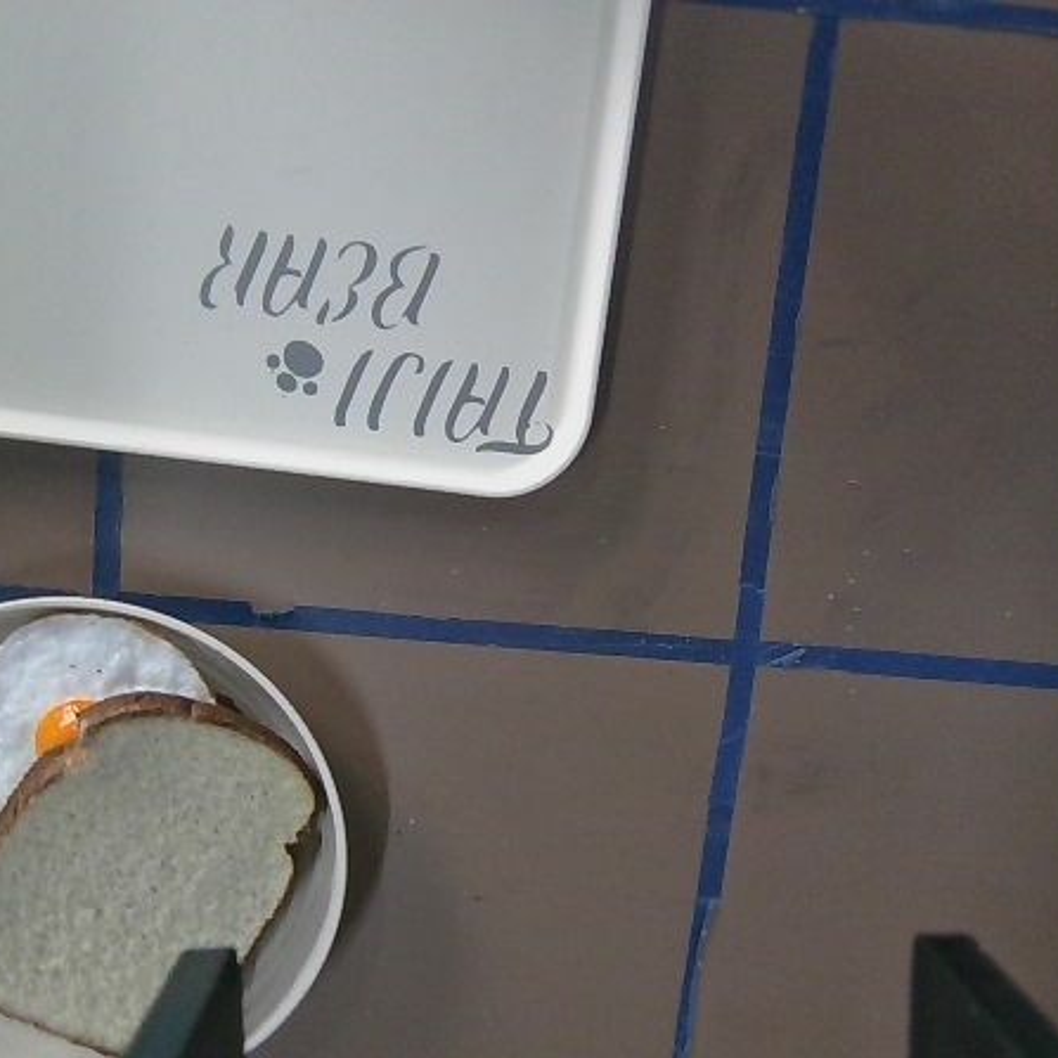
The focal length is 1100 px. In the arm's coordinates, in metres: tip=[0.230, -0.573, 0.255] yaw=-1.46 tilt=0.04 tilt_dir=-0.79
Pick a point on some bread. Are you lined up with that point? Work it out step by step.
Bread: pixel (143, 839)
Going straight down, the gripper lands at: (502, 657)
Error right in the picture ≈ -0.131 m
Error up in the picture ≈ -0.058 m
Picture right, in the arm's axes = (cos(yaw), sin(yaw)) = (cos(-1.46), sin(-1.46)) = (0.111, -0.994)
Picture up, in the arm's axes = (-sin(yaw), cos(yaw)) = (0.994, 0.111)
Move = error right · picture right + error up · picture up = -0.131 · (0.111, -0.994) + (-0.058) · (0.994, 0.111) = (-0.072, 0.124) m
Target = tip + move = (0.230, -0.573) + (-0.072, 0.124) = (0.158, -0.449) m
Distance to move = √((-0.072)² + 0.124²) = 0.143 m
Lined up (within 0.02 m)? 0.143 ≥ 0.02, so no
